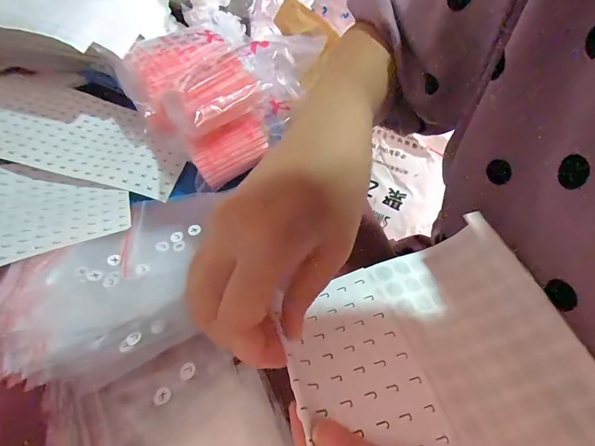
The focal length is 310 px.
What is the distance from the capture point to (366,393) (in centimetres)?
14.4

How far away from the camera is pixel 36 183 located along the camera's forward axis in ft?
0.955

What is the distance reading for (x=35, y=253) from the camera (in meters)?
0.233

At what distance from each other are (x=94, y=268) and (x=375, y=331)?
202mm

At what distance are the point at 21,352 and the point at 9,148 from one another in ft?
0.670

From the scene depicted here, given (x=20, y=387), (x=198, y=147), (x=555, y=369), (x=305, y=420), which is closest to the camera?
(x=305, y=420)

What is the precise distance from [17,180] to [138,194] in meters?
0.112

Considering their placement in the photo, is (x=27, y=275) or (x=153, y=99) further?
(x=153, y=99)

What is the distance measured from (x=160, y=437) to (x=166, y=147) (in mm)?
245

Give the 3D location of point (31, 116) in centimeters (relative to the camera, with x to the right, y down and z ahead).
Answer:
(-27.6, -11.0, 32.5)

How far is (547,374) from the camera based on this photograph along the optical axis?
15.4cm

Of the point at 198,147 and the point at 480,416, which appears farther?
the point at 198,147

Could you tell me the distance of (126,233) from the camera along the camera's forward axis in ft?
0.820

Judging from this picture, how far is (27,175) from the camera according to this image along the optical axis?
11.61 inches

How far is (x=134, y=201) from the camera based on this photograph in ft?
0.929

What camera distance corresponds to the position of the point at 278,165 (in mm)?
304

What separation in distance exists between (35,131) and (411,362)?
39.1 centimetres

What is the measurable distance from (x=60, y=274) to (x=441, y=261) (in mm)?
258

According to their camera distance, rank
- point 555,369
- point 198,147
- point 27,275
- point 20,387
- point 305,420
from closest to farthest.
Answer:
point 305,420, point 555,369, point 20,387, point 27,275, point 198,147

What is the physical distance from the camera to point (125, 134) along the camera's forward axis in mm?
339

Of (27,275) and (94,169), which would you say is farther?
(94,169)

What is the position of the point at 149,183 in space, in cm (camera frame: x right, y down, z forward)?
(-14.0, -3.7, 29.8)

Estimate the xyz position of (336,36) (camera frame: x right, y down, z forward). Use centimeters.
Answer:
(13.8, -65.6, 110.2)
